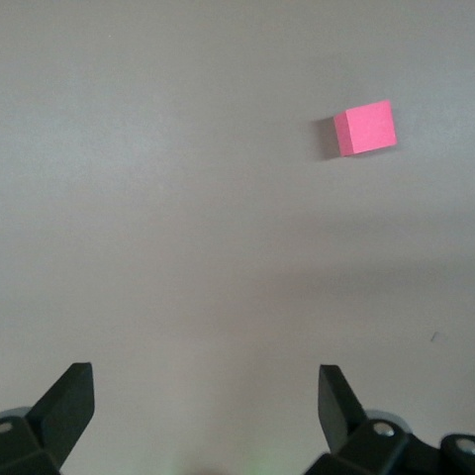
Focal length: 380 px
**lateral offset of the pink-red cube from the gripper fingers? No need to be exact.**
Right by 19 centimetres

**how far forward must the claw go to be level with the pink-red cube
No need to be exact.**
36 centimetres

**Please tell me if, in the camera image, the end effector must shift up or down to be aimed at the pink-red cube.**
Up

